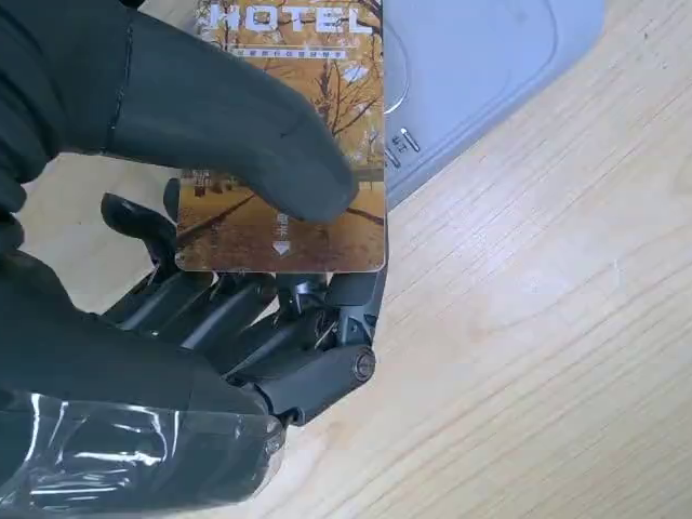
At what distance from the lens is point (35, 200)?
0.560 ft

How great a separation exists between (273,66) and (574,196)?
0.119 metres

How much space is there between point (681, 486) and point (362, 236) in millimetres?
232

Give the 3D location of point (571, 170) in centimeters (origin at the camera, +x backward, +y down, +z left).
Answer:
(-16.9, -3.2, -8.1)

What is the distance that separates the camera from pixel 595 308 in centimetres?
19.2

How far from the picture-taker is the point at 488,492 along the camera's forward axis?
227 millimetres

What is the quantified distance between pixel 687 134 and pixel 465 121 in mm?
91

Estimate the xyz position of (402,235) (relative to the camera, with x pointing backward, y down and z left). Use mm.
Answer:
(-174, -9, -21)

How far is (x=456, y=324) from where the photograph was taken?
7.46 inches

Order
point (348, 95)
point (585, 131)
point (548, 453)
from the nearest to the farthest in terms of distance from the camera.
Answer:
point (348, 95)
point (585, 131)
point (548, 453)

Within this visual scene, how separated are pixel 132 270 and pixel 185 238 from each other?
0.250ft

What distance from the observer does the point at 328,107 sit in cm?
12.0

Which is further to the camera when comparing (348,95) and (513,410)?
(513,410)

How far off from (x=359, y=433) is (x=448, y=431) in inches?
1.58

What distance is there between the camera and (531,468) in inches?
8.76

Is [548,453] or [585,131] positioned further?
[548,453]

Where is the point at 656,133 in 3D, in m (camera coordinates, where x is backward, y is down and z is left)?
(-0.166, -0.045, -0.110)

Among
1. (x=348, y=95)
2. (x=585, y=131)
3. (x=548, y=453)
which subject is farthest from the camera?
(x=548, y=453)

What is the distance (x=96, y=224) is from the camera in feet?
0.571

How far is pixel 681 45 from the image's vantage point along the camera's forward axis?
0.511 ft

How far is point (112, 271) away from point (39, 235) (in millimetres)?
30

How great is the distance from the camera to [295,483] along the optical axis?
21.7 cm
